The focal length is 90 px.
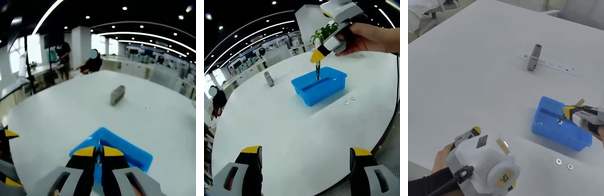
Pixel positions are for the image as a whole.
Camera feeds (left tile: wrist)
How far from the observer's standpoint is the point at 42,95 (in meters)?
0.520

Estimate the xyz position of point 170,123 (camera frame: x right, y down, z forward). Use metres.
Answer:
(0.347, 0.113, 0.290)

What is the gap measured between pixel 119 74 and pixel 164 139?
2.747 ft

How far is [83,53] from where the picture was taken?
121.46 inches

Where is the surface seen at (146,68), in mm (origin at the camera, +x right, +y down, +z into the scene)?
(1254, -785, 1902)

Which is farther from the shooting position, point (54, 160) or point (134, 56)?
point (134, 56)

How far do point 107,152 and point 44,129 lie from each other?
0.298m

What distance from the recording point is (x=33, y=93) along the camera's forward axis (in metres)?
0.673

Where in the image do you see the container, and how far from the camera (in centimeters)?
(133, 155), 17.9 centimeters

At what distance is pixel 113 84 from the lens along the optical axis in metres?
0.664

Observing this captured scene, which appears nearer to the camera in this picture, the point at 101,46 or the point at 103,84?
the point at 103,84

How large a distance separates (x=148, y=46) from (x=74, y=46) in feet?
12.471

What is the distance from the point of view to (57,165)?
0.166 metres

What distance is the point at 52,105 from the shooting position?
41.9 cm

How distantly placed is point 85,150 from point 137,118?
31.6cm

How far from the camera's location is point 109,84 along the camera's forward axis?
0.651 metres

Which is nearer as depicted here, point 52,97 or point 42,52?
point 52,97

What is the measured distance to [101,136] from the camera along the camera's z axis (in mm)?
235
